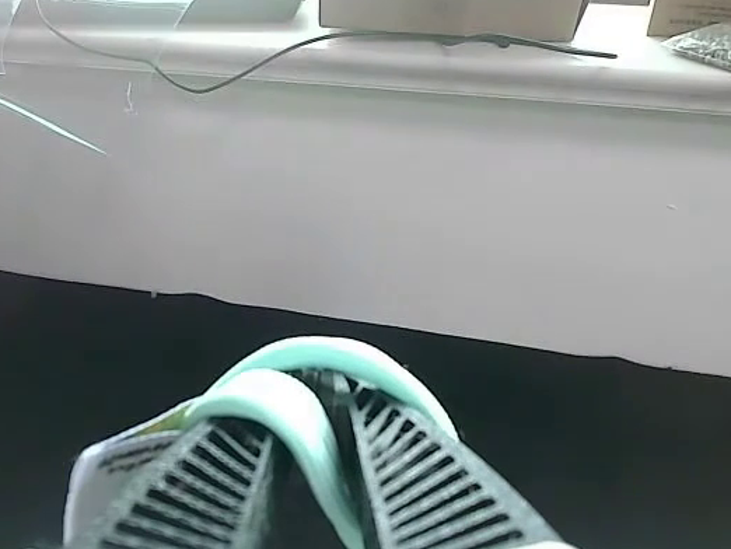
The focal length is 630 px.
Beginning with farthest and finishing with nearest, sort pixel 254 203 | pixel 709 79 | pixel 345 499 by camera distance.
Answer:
pixel 254 203 > pixel 709 79 > pixel 345 499

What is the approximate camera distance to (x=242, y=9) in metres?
0.47

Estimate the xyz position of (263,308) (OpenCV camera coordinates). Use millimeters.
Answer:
(-103, 35, 638)

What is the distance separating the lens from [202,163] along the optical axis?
54.7cm

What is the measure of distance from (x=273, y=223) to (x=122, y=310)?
209 millimetres

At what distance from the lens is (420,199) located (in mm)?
512

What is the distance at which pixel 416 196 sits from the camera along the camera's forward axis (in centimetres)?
51.1

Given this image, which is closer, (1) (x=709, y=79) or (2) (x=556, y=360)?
(1) (x=709, y=79)

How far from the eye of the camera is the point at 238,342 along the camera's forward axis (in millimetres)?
610

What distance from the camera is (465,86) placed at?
0.43 meters

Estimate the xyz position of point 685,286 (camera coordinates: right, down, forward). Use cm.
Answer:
(25.4, 1.0, 50.2)

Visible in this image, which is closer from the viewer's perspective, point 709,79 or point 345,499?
point 345,499

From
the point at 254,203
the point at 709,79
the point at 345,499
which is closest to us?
the point at 345,499

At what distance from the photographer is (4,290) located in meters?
0.69

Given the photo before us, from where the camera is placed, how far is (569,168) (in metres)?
0.47

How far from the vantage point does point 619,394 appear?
55.6 cm

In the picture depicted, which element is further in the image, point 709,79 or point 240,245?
point 240,245

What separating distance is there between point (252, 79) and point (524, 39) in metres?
0.19

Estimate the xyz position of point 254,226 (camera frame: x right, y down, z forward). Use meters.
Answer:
(-0.101, -0.044, 0.572)

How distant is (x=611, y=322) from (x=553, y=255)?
0.275 feet

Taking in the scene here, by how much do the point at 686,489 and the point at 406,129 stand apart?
0.35m

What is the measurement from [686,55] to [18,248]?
650mm

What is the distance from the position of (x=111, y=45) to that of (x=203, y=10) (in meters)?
0.07
